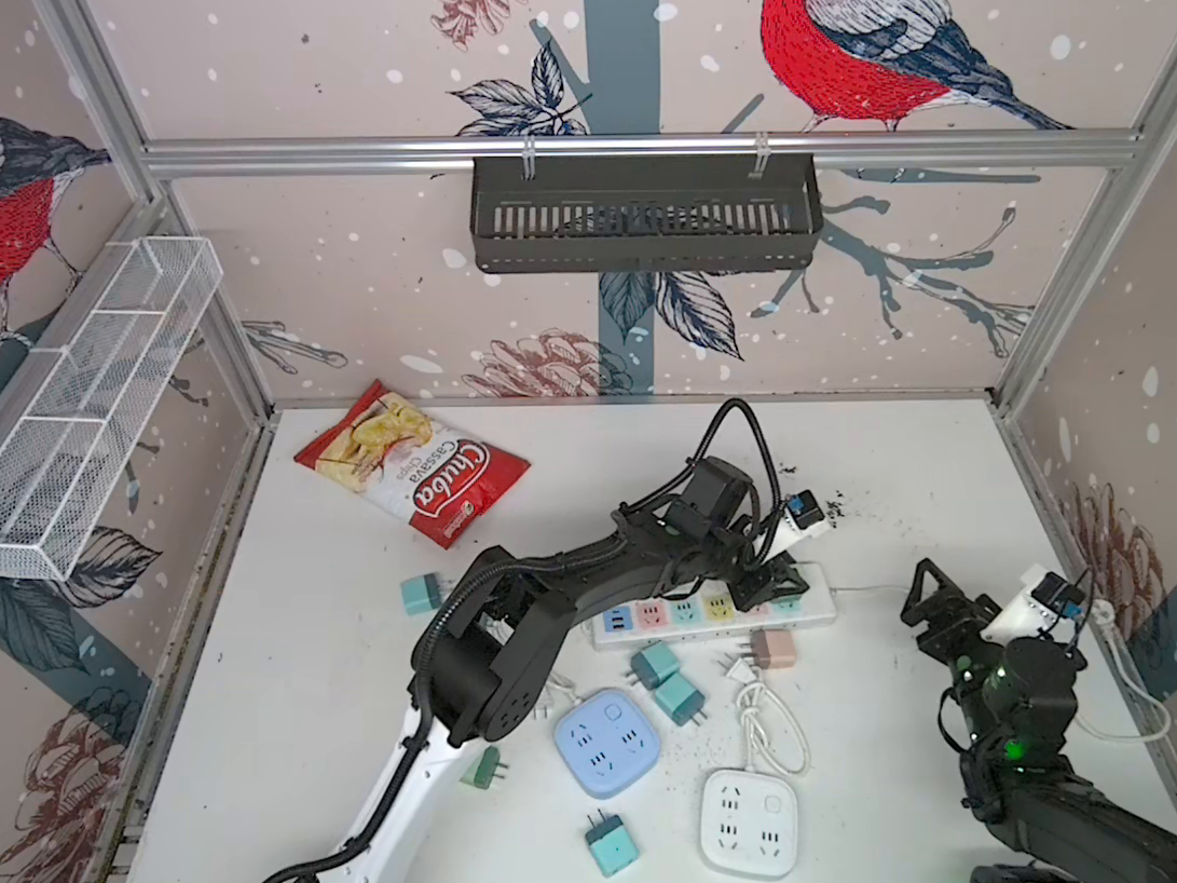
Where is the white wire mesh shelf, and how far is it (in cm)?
(17, 525), 70.4 cm
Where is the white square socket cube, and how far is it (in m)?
(750, 817), 0.807 m
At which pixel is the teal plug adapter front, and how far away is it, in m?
(612, 846), 0.801 m
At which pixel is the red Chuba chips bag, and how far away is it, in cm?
(443, 480), 108.4 cm
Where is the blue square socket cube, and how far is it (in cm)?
(610, 746), 85.6 cm
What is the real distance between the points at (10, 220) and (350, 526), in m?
0.516
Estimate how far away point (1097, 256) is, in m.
1.044
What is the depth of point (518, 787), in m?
0.859
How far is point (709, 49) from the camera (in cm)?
88.9
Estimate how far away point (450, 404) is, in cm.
125.9
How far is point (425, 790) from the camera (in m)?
0.617
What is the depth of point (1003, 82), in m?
0.911
